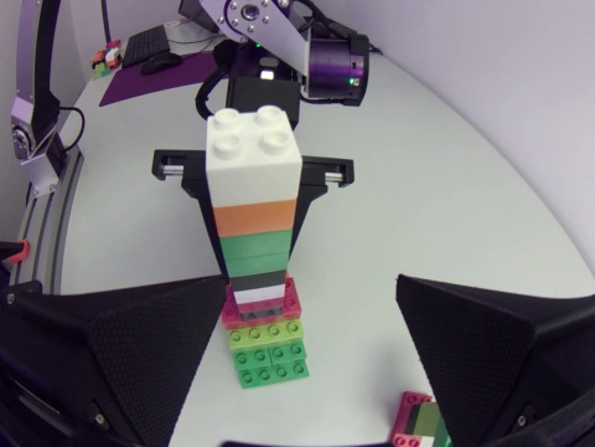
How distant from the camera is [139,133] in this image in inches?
18.14

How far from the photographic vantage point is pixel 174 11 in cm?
178.7

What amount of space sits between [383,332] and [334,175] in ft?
0.585

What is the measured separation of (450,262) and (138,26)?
2.824 metres

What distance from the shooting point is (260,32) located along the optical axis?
169 mm

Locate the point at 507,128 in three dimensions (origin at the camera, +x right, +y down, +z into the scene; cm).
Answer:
(49.0, -21.8, 49.9)

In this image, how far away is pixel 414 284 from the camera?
9.2 cm

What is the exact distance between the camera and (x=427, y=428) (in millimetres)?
162

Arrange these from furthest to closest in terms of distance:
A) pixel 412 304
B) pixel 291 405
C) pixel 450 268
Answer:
1. pixel 450 268
2. pixel 291 405
3. pixel 412 304

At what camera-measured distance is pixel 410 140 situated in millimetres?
504

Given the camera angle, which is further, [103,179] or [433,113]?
[433,113]

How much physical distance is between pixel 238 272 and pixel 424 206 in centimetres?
33.8

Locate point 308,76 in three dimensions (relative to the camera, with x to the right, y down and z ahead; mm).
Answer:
(7, -118, 206)

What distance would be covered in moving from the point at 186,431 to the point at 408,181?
1.489 feet

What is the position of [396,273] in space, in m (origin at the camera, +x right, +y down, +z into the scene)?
(0.119, 0.062, 0.327)

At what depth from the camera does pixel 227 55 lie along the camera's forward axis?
219 mm

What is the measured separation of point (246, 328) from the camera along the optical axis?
234 mm

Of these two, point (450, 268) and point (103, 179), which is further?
point (103, 179)

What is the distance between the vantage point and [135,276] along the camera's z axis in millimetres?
296

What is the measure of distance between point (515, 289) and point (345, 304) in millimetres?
264

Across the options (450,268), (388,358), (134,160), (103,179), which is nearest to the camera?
(388,358)

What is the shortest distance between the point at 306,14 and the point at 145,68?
3.453 ft

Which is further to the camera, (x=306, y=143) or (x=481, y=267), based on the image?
(x=306, y=143)
